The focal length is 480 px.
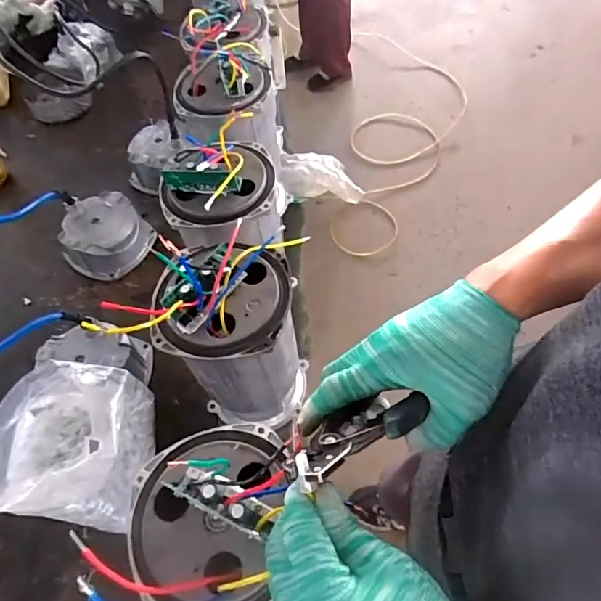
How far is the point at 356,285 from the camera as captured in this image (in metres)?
1.76

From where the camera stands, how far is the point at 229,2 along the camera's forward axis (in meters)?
0.74

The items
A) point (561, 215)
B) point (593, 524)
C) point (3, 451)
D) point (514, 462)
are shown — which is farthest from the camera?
point (3, 451)

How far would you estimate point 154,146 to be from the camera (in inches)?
33.75

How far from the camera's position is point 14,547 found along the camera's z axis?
569 millimetres

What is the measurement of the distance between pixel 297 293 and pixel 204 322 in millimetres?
1274

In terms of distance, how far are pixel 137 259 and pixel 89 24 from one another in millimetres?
699

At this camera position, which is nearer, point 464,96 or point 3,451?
point 3,451

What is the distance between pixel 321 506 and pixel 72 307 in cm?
60.7

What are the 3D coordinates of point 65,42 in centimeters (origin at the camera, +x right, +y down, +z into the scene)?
(-52.5, -57.7, 107.5)

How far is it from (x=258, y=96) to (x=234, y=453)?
1.542ft

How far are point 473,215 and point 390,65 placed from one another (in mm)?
1088

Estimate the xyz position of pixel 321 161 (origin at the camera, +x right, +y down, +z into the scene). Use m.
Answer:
(0.079, -0.530, 1.830)

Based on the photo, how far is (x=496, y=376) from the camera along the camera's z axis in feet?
1.05

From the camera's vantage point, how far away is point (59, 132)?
1042 mm

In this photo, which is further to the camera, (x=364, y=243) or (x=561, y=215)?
(x=364, y=243)

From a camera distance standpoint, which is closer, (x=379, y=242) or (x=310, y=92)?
(x=379, y=242)

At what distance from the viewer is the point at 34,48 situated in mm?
1175

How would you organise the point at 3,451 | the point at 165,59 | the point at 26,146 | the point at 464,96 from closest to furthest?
the point at 3,451, the point at 26,146, the point at 165,59, the point at 464,96

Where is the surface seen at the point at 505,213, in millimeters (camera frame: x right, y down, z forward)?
(829, -353, 1934)

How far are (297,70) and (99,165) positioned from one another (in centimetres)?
196.3

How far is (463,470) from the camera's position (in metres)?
0.34

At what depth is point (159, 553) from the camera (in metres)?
0.35
